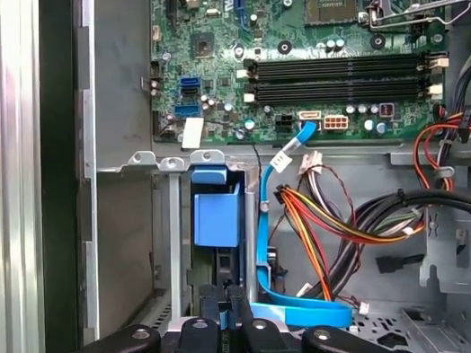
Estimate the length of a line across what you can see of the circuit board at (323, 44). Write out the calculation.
Real span: about 24.5 cm
Edges: (151, 44), (446, 44)
Span in pixels = 446 - 151 = 295 px
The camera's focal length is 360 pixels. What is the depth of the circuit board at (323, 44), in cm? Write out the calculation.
Distance = focal length * real span / span in pixels = 360 * 24.5 / 295 = 29.9 cm
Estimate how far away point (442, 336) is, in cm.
26.8
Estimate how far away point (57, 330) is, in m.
0.177
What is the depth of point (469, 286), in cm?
24.1
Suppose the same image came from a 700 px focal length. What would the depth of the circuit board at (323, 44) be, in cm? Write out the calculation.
Distance = focal length * real span / span in pixels = 700 * 24.5 / 295 = 58.1 cm
